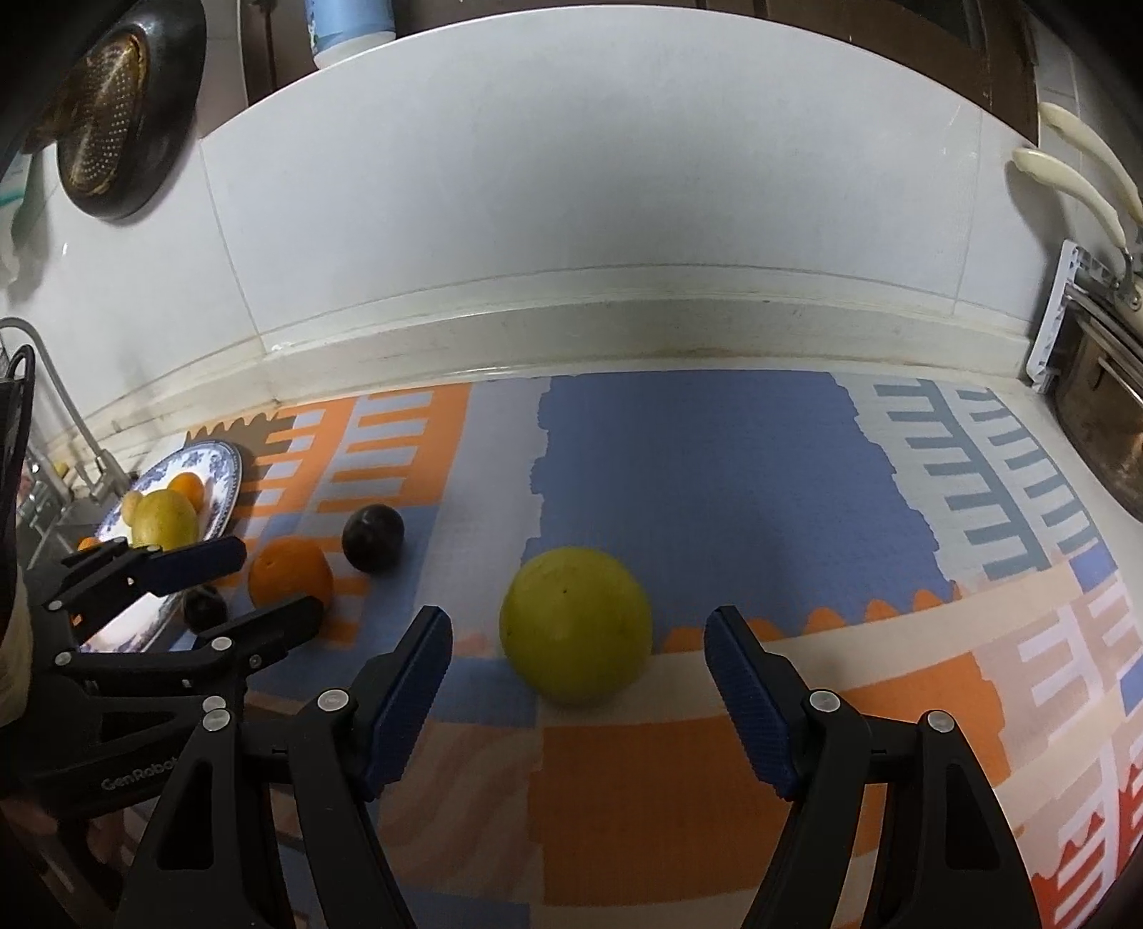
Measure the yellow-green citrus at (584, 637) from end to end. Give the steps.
Physical size: about 4.8 cm
Edge pixels: (527, 561), (623, 689)
Size in the image = sqrt((623 - 527)^2 + (689 - 561)^2) = 160 px
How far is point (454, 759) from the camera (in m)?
0.12
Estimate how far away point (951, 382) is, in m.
0.25
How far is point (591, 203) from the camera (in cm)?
22.8
